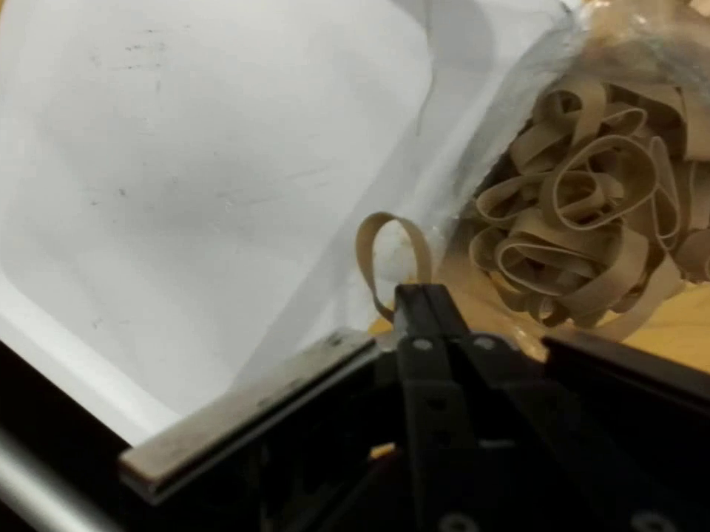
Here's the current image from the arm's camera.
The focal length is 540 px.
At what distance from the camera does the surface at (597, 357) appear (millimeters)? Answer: Estimated at 120 mm.
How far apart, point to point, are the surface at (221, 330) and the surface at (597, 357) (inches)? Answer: Around 9.5 in.
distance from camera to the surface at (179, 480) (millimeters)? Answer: Approximately 84 mm.
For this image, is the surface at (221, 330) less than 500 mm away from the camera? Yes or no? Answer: Yes.
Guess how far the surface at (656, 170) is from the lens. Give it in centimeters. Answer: Close to 23.7 cm.
